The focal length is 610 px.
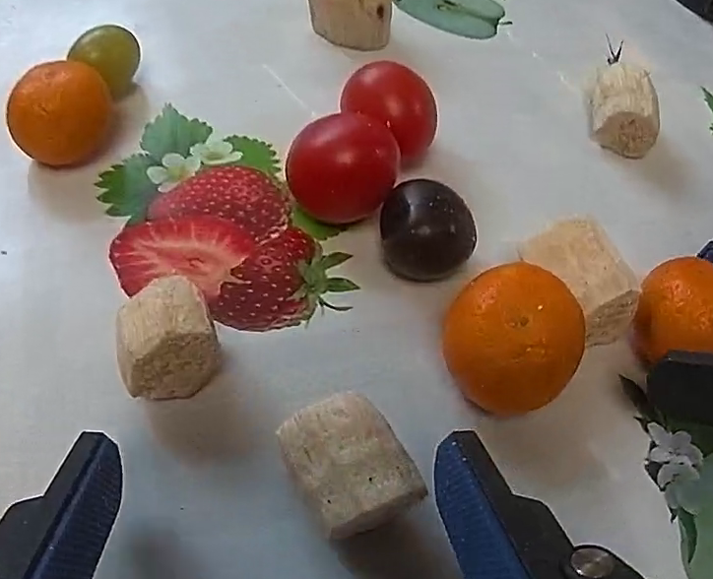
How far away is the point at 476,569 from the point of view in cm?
9.1

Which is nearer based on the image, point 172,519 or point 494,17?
point 172,519

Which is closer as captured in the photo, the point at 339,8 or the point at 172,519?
the point at 172,519

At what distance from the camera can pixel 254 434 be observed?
13.8 centimetres

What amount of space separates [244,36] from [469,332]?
0.163 m

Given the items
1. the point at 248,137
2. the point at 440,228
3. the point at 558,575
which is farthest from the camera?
the point at 248,137

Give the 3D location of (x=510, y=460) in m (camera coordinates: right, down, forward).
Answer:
(0.039, 0.042, 0.145)

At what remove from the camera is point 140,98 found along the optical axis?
0.201m

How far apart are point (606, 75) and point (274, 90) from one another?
0.443 feet

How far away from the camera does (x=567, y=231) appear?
160 mm

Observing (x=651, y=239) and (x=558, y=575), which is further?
(x=651, y=239)

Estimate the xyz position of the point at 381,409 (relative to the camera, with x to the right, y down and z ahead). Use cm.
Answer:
(0.6, 2.9, 14.8)

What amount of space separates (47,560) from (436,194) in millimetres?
129

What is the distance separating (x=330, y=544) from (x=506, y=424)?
54 millimetres

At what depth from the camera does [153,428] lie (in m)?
0.135

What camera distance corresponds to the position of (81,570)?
85 mm

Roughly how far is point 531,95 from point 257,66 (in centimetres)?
11.3

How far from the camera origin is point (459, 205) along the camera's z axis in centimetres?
16.3

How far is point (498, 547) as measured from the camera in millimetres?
83

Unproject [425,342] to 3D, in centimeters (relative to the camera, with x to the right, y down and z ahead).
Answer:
(1.9, 1.4, 16.1)

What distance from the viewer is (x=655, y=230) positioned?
0.203 m

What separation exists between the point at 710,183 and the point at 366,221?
0.159 meters

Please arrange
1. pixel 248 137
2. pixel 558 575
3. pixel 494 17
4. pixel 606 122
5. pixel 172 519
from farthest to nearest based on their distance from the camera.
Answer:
pixel 494 17, pixel 606 122, pixel 248 137, pixel 172 519, pixel 558 575
